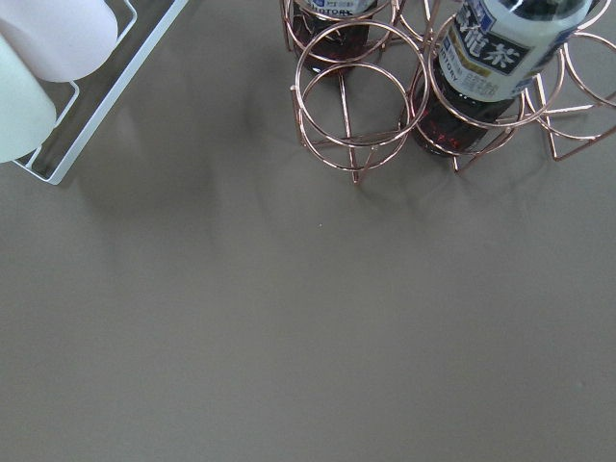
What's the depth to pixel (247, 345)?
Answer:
approximately 0.385 m
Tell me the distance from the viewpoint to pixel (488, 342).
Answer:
approximately 0.379 m
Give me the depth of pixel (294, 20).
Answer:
approximately 0.347 m
